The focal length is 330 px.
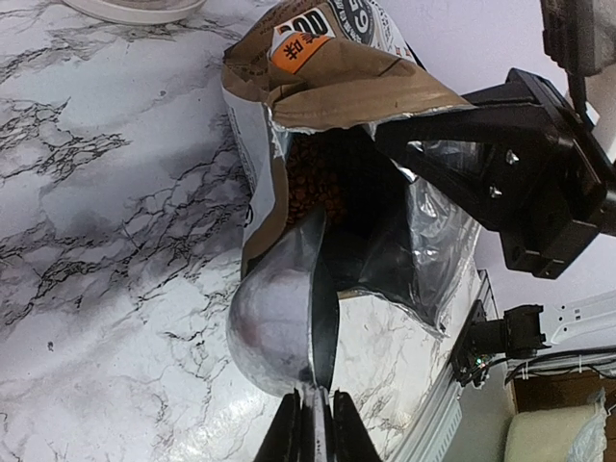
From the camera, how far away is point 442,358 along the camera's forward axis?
433 mm

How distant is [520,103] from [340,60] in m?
0.09

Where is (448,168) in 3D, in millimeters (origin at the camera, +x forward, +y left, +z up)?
(151, -67, 34)

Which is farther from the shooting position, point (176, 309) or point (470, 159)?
point (176, 309)

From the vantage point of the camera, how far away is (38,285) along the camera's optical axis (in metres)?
0.14

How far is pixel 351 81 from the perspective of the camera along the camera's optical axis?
0.433ft

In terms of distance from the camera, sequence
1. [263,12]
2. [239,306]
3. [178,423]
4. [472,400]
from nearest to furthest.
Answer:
[239,306]
[178,423]
[263,12]
[472,400]

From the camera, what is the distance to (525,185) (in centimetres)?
12.4

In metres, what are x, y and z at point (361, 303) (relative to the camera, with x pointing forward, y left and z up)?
(0.330, -0.049, -0.069)

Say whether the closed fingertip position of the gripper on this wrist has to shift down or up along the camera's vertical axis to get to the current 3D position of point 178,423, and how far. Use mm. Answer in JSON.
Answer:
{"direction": "down", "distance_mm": 67}

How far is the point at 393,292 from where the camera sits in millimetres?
197

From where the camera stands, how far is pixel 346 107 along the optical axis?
127 millimetres

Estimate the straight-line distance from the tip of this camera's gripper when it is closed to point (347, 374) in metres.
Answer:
0.21

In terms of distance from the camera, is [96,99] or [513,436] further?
[513,436]

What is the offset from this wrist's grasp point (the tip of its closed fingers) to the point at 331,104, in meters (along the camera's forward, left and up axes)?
(0.036, -0.006, 0.109)

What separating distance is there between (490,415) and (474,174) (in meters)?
0.65

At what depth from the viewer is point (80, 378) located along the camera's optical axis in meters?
0.14

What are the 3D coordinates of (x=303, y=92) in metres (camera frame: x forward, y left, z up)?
(0.133, 0.005, 0.063)

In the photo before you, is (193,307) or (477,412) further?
(477,412)

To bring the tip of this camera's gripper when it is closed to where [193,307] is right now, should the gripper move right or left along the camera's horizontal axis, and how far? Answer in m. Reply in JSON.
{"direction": "left", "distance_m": 0.082}

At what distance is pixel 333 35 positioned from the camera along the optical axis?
0.585 ft

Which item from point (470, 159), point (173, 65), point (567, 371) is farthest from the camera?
point (567, 371)

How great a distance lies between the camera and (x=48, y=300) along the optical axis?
0.14m

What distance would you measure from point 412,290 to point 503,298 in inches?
25.22

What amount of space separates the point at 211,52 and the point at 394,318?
35.0 centimetres

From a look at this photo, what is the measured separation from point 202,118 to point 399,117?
182mm

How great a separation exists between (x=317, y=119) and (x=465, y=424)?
559mm
